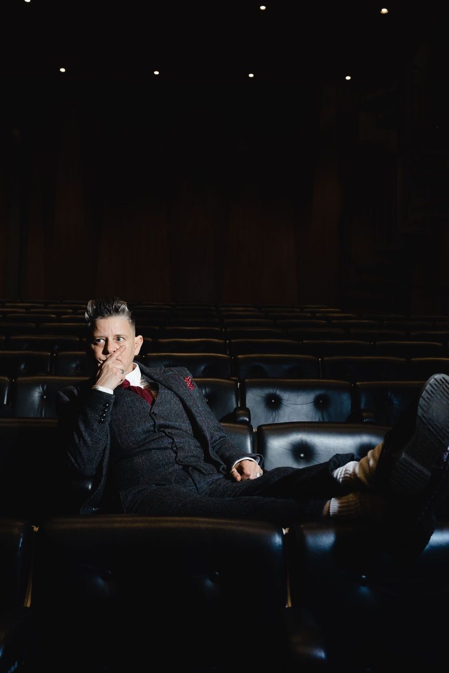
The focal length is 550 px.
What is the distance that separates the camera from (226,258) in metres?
9.16

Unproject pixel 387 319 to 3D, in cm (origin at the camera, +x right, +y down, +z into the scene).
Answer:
(135, -14, 459)

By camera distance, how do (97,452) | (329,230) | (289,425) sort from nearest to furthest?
(97,452) → (289,425) → (329,230)

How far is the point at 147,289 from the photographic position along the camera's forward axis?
9109 mm

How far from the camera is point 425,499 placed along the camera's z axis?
0.84 meters

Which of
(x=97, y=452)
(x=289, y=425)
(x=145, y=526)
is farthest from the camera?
(x=289, y=425)

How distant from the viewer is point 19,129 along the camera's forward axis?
8.34 meters

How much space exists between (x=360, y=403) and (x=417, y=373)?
65 cm

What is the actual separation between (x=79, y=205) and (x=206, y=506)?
8190mm

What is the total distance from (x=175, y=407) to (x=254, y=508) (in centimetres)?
40

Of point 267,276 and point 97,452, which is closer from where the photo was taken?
point 97,452

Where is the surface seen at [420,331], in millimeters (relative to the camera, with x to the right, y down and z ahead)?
(1271, -32, 3582)

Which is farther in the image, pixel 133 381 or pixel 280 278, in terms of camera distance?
pixel 280 278

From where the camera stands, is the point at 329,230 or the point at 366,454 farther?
the point at 329,230

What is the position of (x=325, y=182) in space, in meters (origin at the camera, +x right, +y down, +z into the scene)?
(1.55, -2.38, 8.53)

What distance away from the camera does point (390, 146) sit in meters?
7.59

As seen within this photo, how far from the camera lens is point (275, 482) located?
1216mm

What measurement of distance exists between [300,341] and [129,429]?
185cm

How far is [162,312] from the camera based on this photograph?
4535 millimetres

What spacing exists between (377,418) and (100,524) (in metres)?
1.39

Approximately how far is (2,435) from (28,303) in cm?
439

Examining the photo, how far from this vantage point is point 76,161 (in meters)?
8.59

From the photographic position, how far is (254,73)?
7.48 metres
